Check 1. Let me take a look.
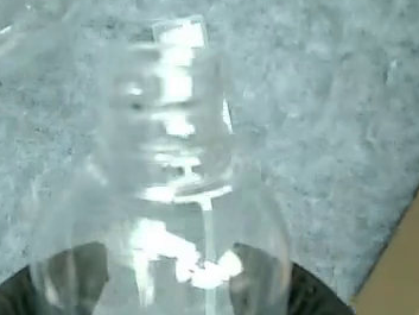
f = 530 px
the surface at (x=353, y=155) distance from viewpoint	7.9 inches
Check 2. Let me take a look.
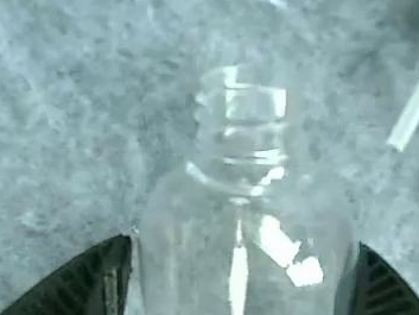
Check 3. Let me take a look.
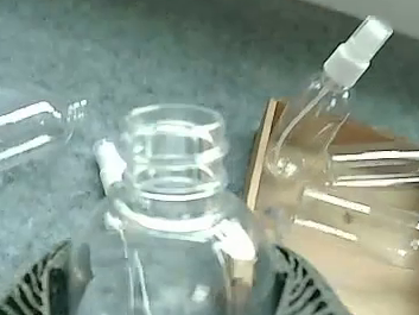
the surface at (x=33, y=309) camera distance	3.9 inches
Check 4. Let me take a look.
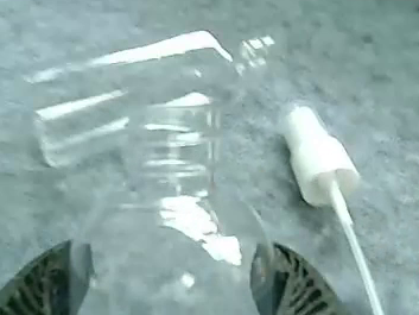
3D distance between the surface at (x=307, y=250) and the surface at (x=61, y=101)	5.2 inches
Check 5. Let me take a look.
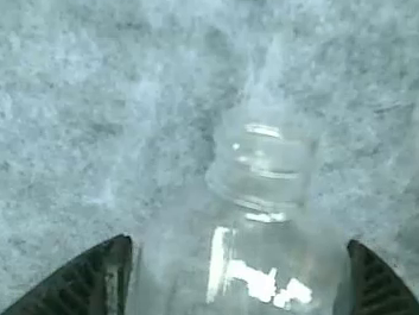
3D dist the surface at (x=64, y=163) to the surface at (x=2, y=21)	1.3 inches
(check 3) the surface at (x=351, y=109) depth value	17.6 inches
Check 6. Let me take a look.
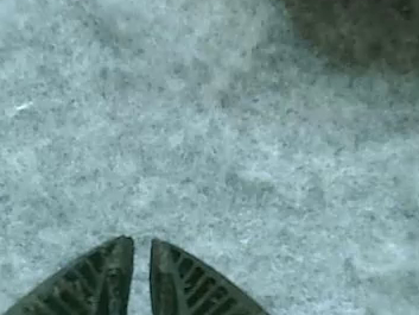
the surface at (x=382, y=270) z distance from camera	5.4 inches
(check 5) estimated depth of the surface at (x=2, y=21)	4.1 inches
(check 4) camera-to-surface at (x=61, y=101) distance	9.9 inches
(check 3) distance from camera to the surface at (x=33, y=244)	13.2 inches
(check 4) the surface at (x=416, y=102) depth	10.1 inches
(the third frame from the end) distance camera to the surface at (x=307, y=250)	8.2 inches
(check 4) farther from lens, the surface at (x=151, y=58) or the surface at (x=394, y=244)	The surface at (x=151, y=58)
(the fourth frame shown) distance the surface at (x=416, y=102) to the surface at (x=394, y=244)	3.1 inches
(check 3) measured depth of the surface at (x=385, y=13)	21.8 inches
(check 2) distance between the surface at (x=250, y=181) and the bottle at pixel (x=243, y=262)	0.7 inches
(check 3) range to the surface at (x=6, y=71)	15.6 inches
